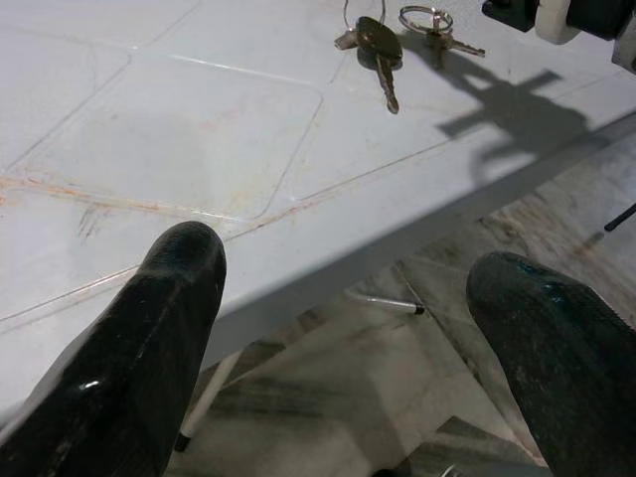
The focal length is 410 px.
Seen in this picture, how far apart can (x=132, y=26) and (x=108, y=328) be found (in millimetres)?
256

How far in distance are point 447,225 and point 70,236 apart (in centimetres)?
17.2

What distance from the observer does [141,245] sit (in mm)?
159

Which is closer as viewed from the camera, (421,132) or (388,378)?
(421,132)

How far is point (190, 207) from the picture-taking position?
0.17 m

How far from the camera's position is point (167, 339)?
0.07m

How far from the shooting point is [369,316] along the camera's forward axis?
925 mm

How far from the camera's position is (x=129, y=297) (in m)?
0.07

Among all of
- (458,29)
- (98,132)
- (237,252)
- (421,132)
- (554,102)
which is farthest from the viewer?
(458,29)

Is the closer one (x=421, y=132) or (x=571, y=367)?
(x=571, y=367)

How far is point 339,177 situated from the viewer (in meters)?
0.19

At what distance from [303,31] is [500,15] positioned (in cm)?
12.4

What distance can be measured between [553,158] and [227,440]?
0.78 metres

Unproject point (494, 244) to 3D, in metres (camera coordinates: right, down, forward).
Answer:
(0.491, 0.014, 1.121)

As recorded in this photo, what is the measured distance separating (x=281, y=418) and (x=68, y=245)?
2.470ft

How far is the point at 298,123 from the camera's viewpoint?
0.21m

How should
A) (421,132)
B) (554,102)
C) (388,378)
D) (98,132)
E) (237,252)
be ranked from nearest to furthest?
(237,252) → (98,132) → (421,132) → (554,102) → (388,378)

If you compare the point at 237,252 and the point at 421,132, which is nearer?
the point at 237,252

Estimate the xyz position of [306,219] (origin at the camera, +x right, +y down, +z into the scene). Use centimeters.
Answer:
(-0.6, -0.9, 17.6)

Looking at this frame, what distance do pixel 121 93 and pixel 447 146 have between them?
17.6 cm

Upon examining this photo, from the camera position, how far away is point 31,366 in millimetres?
127

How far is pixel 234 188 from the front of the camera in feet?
0.60

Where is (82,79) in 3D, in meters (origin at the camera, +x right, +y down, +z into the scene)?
(-0.127, -0.086, 0.214)
